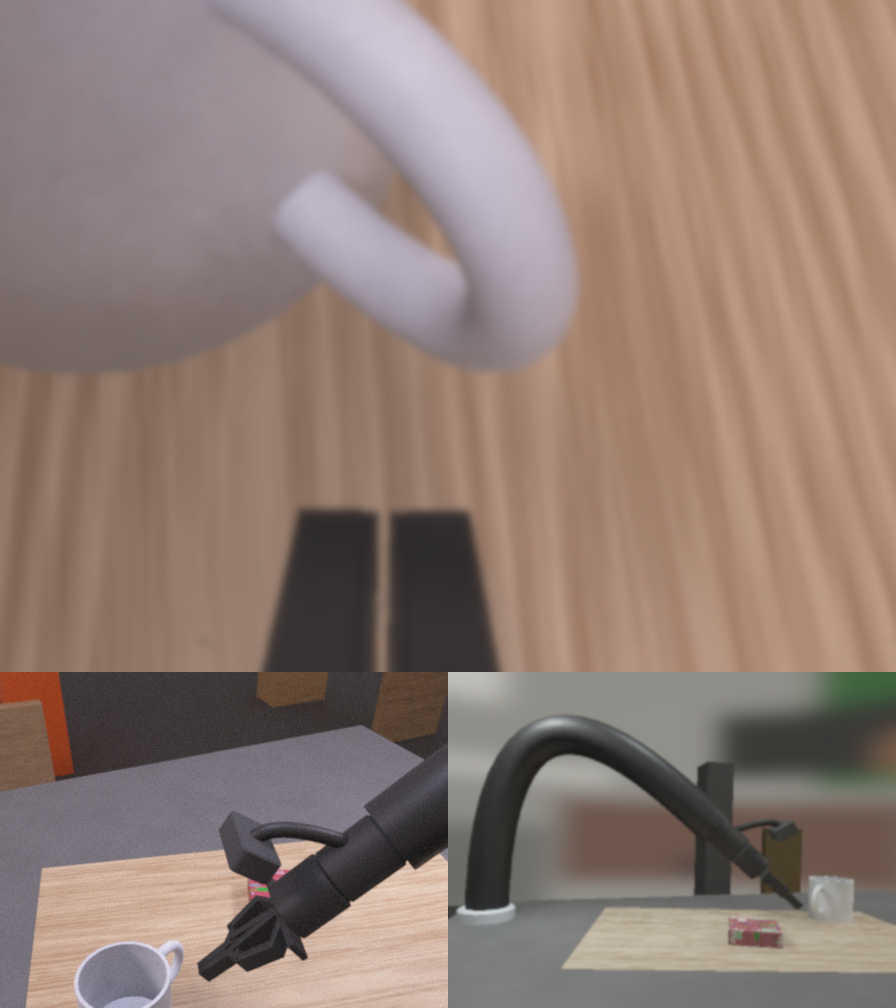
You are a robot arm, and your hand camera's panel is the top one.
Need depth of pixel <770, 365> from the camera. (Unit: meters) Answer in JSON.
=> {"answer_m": 0.166}
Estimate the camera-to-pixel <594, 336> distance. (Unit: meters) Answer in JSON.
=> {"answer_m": 0.168}
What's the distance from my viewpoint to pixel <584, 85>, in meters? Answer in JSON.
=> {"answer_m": 0.183}
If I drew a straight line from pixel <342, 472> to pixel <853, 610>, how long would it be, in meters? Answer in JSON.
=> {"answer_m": 0.058}
